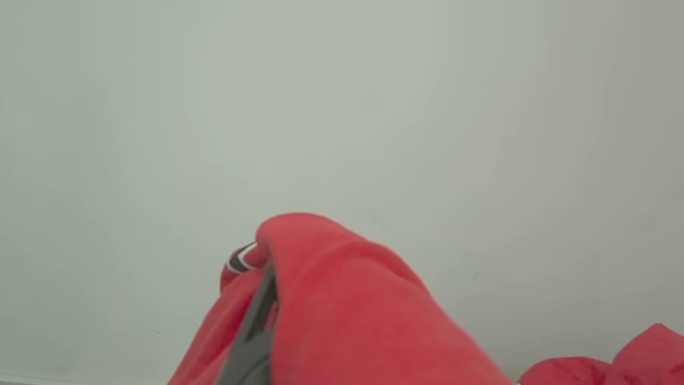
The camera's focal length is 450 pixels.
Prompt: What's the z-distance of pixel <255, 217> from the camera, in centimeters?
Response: 65.2 cm

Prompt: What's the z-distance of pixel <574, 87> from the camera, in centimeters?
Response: 61.8 cm

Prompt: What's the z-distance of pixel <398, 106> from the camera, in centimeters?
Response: 62.9 cm

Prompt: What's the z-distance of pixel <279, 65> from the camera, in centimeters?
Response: 62.0 cm

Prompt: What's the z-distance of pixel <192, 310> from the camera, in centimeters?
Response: 71.2 cm

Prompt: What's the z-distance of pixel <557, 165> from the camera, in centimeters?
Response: 64.3 cm

